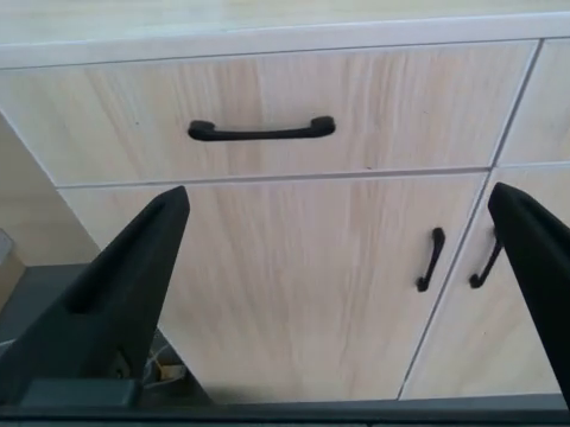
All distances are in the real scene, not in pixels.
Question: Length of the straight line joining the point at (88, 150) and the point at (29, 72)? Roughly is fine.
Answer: approximately 8 cm

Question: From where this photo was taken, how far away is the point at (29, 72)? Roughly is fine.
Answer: approximately 31 cm

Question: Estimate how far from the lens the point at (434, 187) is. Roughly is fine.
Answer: approximately 42 cm

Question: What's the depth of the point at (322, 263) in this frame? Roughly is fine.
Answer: approximately 53 cm

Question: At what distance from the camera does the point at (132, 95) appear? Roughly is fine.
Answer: approximately 33 cm

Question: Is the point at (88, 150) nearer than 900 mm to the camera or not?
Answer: yes

